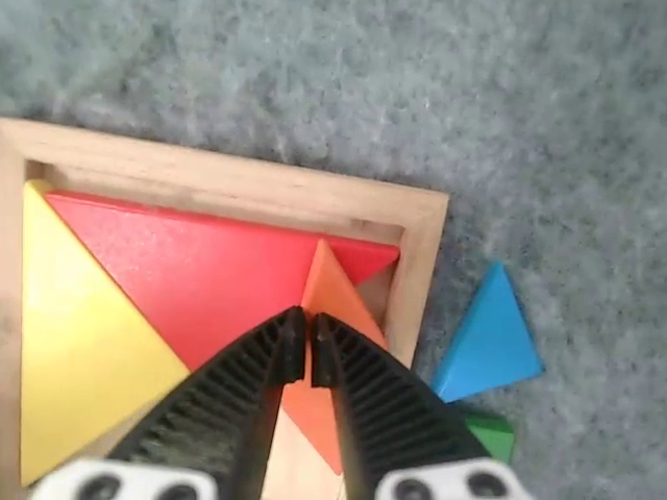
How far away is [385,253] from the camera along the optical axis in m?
0.131

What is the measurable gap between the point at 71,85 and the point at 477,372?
0.469 ft

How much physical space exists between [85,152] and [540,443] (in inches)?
6.33

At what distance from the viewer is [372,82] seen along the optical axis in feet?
0.428

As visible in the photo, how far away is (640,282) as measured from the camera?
138 mm

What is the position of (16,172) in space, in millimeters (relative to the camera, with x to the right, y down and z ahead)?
(-86, -20, 130)

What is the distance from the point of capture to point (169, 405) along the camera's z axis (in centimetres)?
9.0

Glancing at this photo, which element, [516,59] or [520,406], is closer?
[516,59]

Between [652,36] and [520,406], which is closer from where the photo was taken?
[652,36]

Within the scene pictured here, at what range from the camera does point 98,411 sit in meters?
0.147

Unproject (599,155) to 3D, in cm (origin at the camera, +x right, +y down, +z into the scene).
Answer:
(7.5, -2.5, 13.2)

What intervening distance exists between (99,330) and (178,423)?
6.7cm

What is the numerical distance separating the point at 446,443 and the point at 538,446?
3.50 inches

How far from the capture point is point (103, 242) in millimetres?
133

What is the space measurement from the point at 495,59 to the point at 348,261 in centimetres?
6.7

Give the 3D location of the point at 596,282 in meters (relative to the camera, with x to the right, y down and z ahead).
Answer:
(0.078, 0.011, 0.139)

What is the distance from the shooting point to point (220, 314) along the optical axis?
0.447 feet

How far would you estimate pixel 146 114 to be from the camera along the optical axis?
0.135 m

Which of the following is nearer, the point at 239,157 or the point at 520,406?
the point at 239,157

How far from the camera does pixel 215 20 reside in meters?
0.129

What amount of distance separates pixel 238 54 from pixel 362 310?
7.9cm
